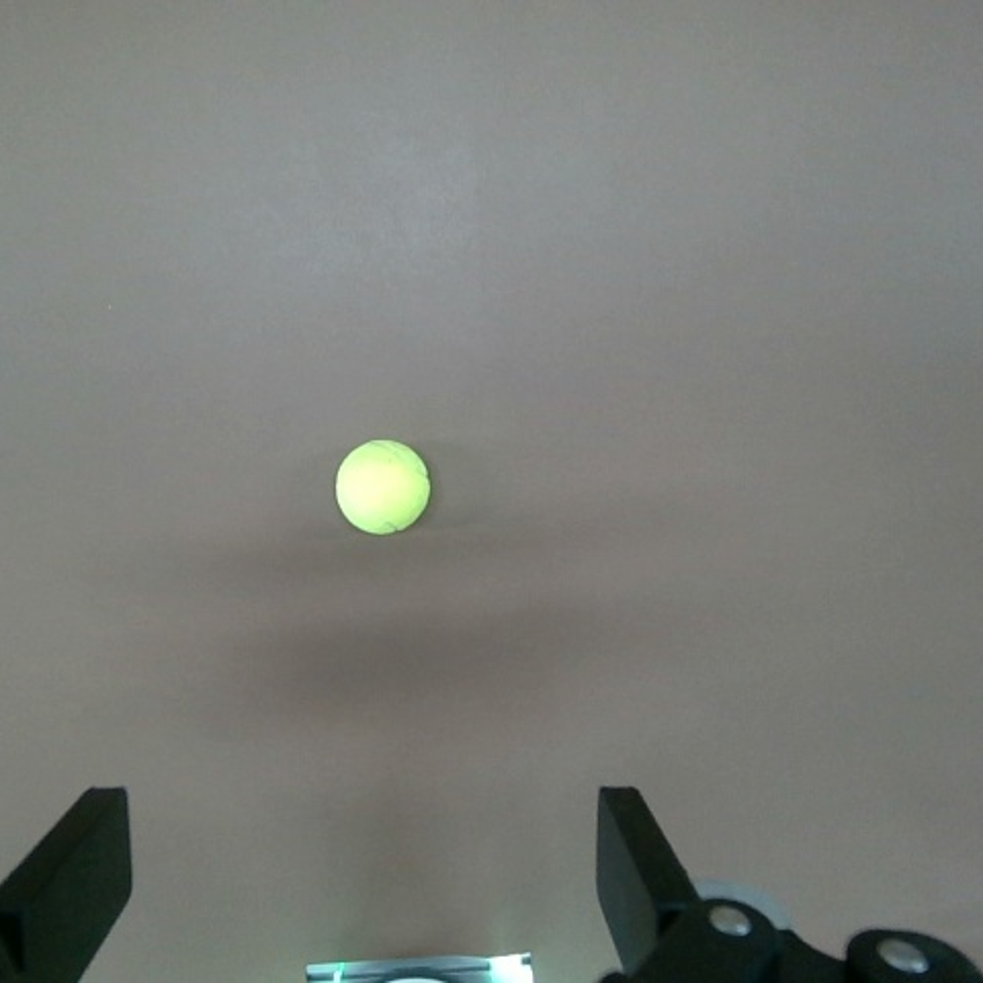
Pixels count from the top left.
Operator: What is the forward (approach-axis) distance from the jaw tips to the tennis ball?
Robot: 380 mm.
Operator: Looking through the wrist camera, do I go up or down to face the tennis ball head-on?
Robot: Up.
